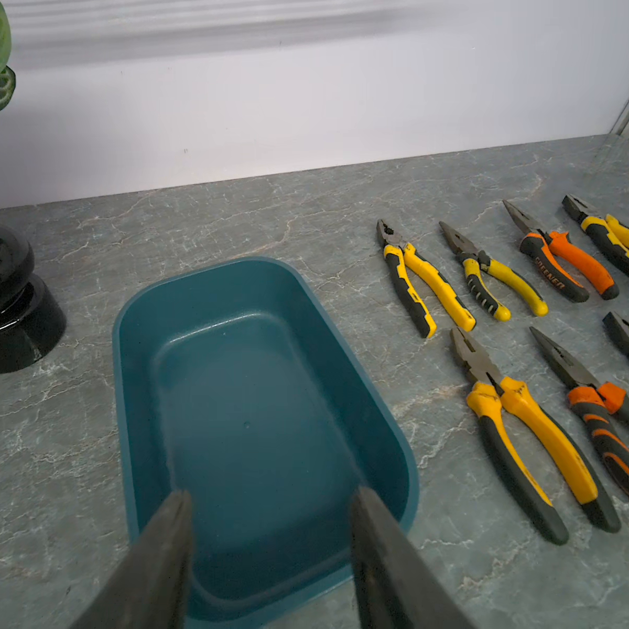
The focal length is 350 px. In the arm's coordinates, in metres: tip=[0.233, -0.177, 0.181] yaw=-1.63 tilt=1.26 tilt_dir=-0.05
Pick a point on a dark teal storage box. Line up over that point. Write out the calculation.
Dark teal storage box: at (257, 420)
Going straight down, the gripper lands at: (270, 609)
Gap right in the picture ≈ -0.009 m
Gap up in the picture ≈ 0.117 m
Picture right, in the arm's axes = (cos(yaw), sin(yaw)) = (cos(-1.63), sin(-1.63)) = (-0.059, -0.998)
Picture up, in the arm's axes = (-sin(yaw), cos(yaw)) = (0.998, -0.059)
Move = gap right × picture right + gap up × picture up = -0.009 × (-0.059, -0.998) + 0.117 × (0.998, -0.059) = (0.117, 0.002) m
New position = tip + move = (0.233, -0.177) + (0.117, 0.002) = (0.350, -0.175) m
Distance to move = √(0.117² + 0.002²) = 0.117 m
Lined up before the move (within 0.02 m)? 0.117 ≥ 0.02, so no
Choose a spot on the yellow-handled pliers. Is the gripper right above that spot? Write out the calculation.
Yellow-handled pliers: at (400, 252)
Going straight down, the gripper lands at: (270, 609)
Gap right in the picture ≈ 0.157 m
Gap up in the picture ≈ 0.302 m
Picture right, in the arm's axes = (cos(yaw), sin(yaw)) = (cos(-1.63), sin(-1.63)) = (-0.059, -0.998)
Picture up, in the arm's axes = (-sin(yaw), cos(yaw)) = (0.998, -0.059)
Move = gap right × picture right + gap up × picture up = 0.157 × (-0.059, -0.998) + 0.302 × (0.998, -0.059) = (0.292, -0.175) m
New position = tip + move = (0.233, -0.177) + (0.292, -0.175) = (0.525, -0.352) m
Distance to move = √(0.292² + (-0.175)²) = 0.340 m
Lined up (within 0.02 m)? 0.340 ≥ 0.02, so no
